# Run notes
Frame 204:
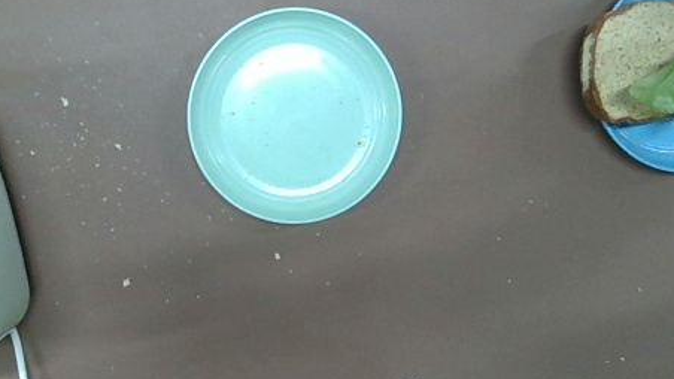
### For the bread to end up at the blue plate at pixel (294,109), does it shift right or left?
Left

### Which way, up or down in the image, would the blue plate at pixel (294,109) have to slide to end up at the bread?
Up

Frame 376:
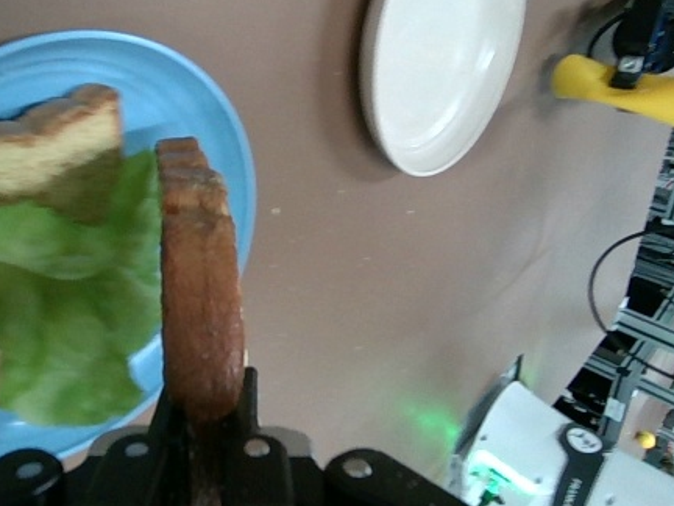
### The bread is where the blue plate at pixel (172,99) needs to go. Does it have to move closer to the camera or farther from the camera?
Closer

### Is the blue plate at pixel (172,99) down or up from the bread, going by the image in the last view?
Up

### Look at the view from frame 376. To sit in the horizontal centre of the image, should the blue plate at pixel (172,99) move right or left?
Right

